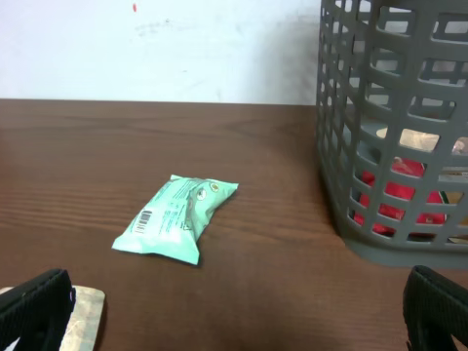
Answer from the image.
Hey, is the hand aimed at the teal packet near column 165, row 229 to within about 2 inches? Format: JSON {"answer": false}
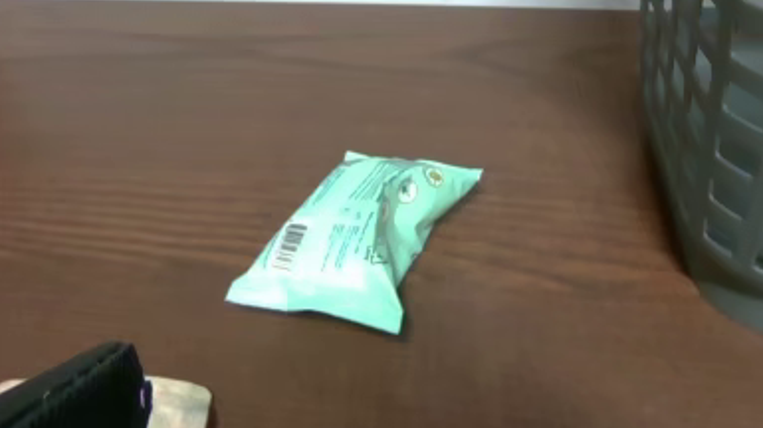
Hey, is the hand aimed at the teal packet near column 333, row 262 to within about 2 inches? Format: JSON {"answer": false}
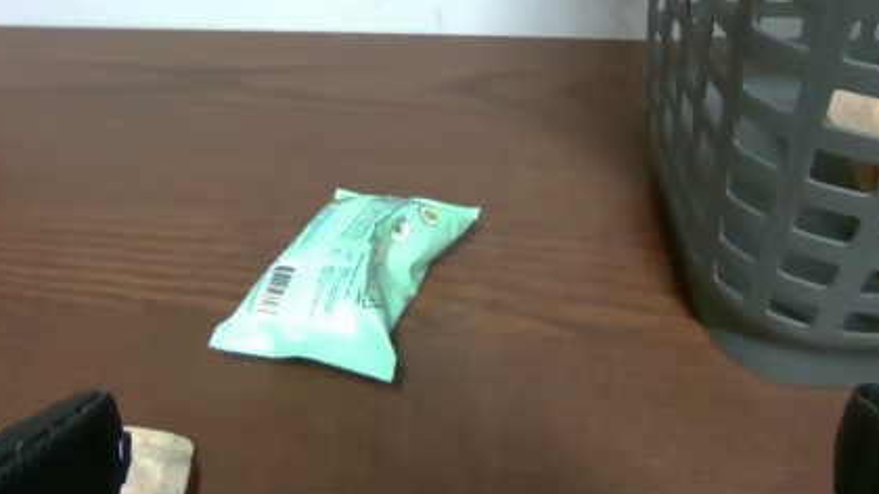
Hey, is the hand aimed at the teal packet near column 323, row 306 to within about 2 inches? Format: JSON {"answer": false}
